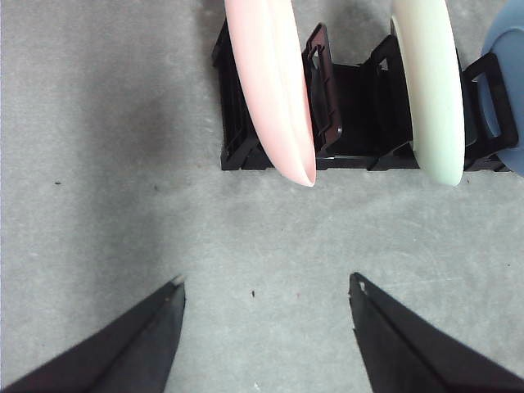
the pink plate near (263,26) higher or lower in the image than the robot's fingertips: Higher
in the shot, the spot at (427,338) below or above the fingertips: Below
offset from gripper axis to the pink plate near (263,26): Left by 0.004 meters, up by 0.088 meters
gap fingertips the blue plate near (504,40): 0.407 meters
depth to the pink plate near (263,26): 0.222 meters
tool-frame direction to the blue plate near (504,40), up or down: Up
